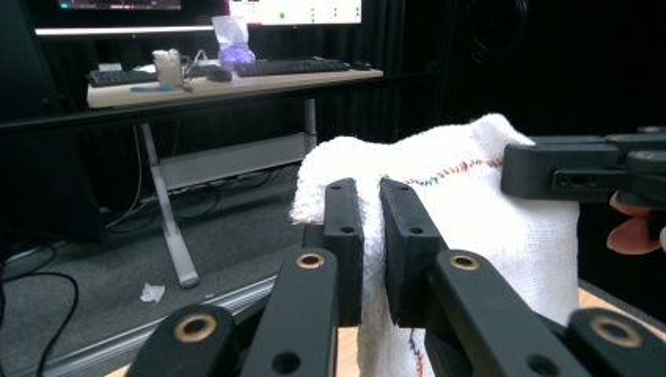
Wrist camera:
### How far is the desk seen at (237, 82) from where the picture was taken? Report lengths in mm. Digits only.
1147

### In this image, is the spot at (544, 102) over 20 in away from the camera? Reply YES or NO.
YES

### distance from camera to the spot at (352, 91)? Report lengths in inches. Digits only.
46.9

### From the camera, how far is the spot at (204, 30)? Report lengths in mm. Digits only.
1377

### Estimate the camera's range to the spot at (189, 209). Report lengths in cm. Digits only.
182.2

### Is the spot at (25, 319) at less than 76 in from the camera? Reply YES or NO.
YES

